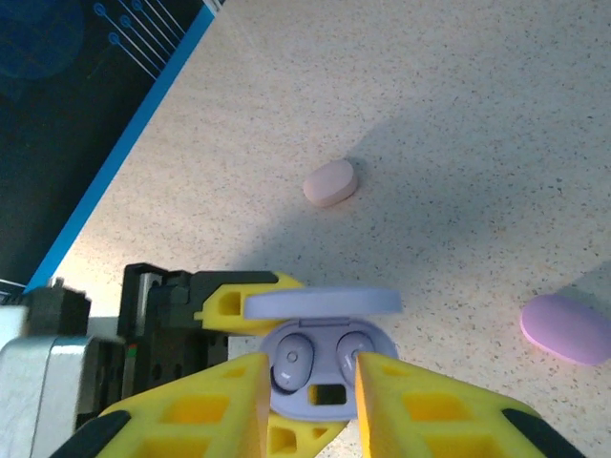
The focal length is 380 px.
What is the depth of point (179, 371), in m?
0.174
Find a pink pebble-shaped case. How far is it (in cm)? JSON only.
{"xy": [557, 323], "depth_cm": 26.8}
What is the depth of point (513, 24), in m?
0.413
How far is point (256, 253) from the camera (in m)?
0.436
